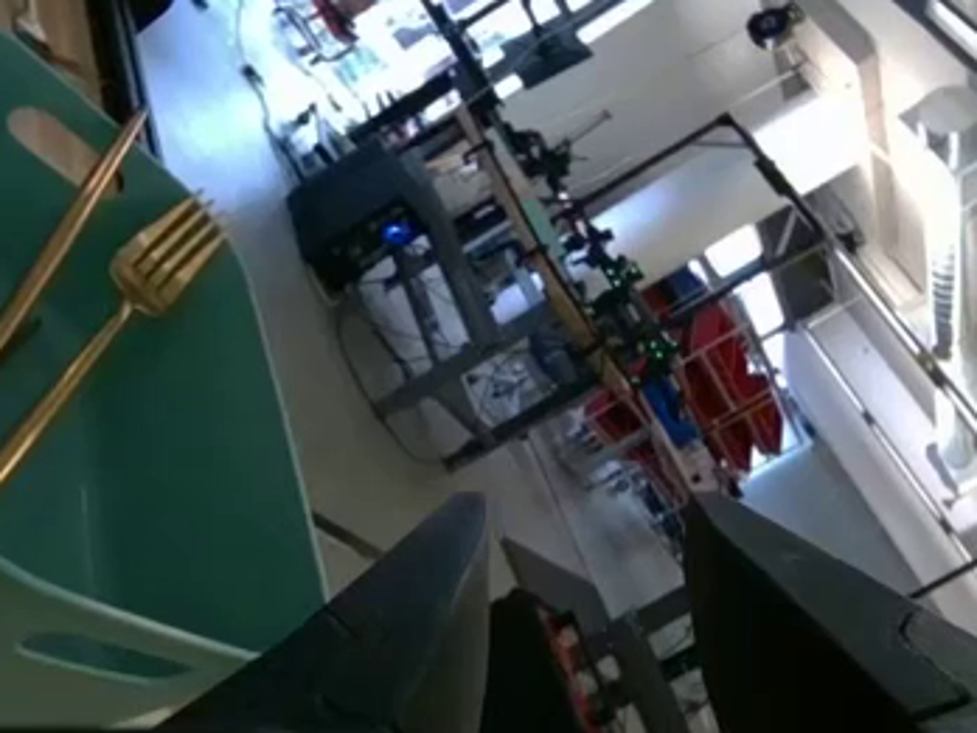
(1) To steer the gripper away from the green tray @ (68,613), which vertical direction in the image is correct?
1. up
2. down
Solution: 1
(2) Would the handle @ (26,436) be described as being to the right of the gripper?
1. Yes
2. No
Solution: 2
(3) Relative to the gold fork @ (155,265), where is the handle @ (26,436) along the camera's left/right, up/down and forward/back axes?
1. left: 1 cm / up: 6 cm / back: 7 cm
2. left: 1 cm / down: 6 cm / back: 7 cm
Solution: 2
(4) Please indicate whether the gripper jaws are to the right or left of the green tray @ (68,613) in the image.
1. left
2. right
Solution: 2
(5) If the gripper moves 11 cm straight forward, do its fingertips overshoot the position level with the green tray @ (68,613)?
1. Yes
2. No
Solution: 1
